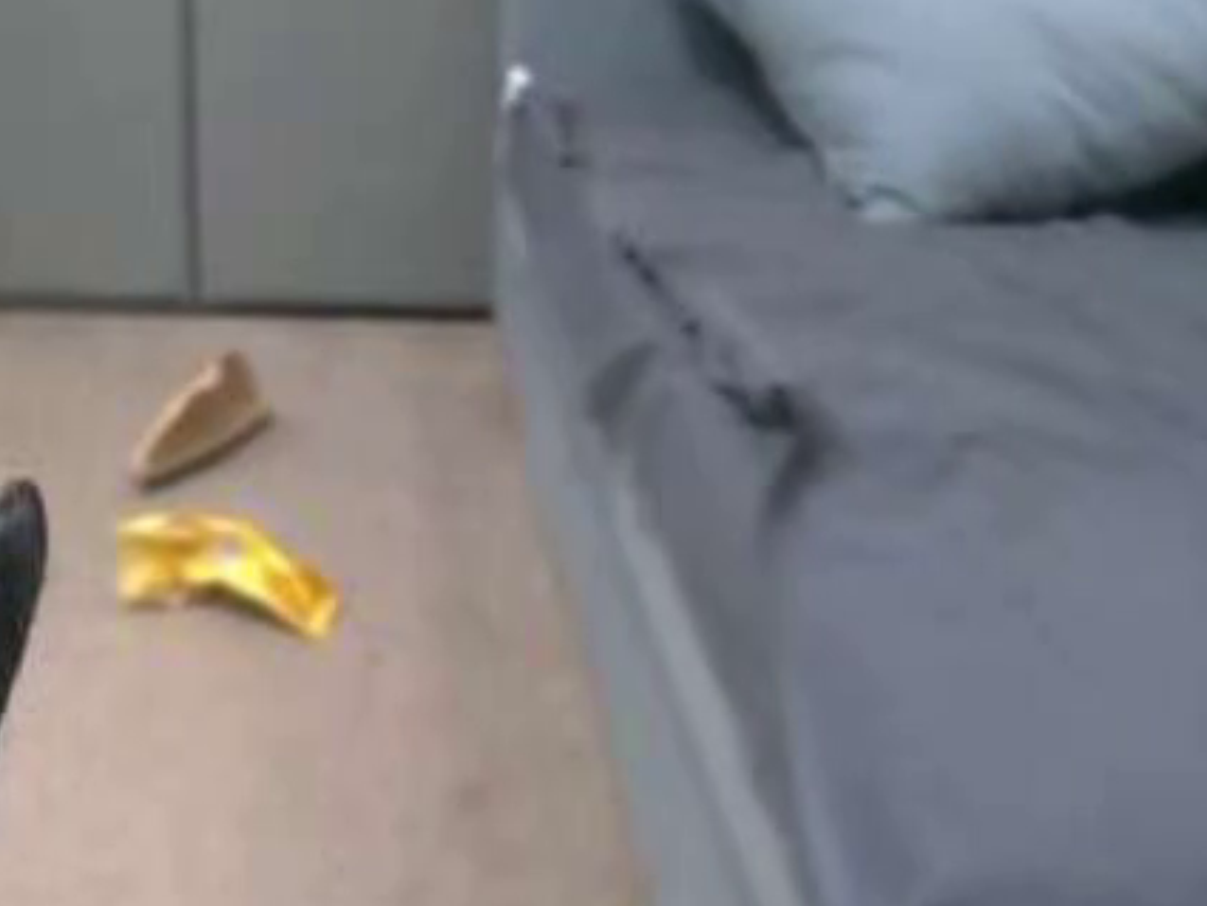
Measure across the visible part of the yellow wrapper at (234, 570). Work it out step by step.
True size ≈ 18.7 cm
Endpoints: (117, 549), (334, 589)
Size in the image = √((334 - 117)² + (589 - 549)²) = 221 px
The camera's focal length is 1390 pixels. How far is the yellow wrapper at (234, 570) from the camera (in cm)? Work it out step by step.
Depth = focal length · true size / size in the image = 1390 · 18.7 / 221 = 117.6 cm
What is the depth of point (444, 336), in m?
1.858
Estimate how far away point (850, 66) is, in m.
1.159
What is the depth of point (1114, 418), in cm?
74.5
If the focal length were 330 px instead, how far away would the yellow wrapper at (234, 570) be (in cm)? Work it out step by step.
Depth = focal length · true size / size in the image = 330 · 18.7 / 221 = 27.9 cm
